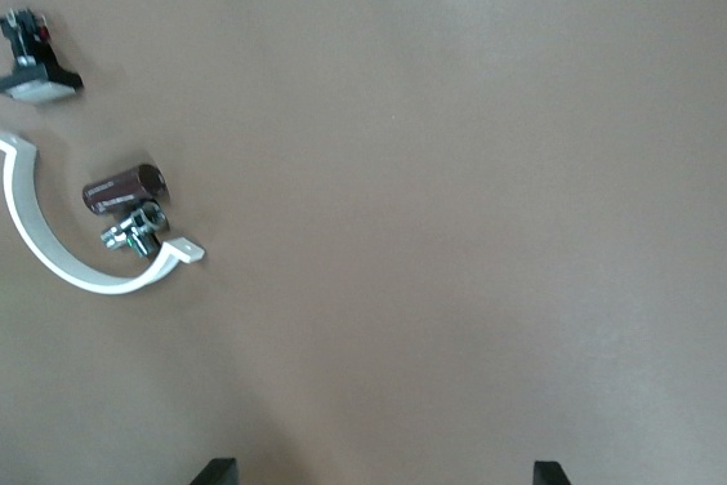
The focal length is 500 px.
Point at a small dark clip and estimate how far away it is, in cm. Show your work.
Pixel: (39, 75)
Endpoints: (41, 16), (41, 102)
Size in pixels = 102 - 16 = 86 px
Real size ≈ 6.6 cm
Depth = focal length · real size / size in pixels = 500 · 6.6 / 86 = 38.4 cm
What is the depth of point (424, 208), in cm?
40.6
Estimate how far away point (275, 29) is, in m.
0.375
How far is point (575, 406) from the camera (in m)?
0.448
